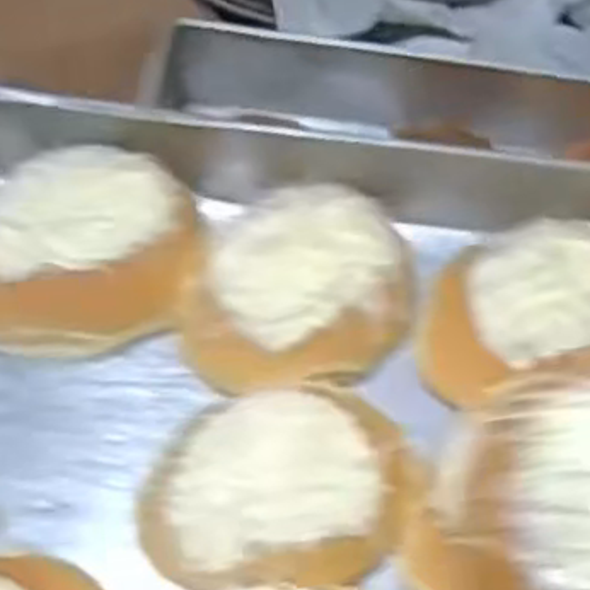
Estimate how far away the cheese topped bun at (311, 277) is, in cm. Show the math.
Edge pixels: (181, 298), (415, 298)
Actual size: about 11.3 cm
Apparent size = 415 - 181 = 234 px
Focal length: about 1130 px
Depth = focal length * actual size / apparent size = 1130 * 11.3 / 234 = 54.6 cm
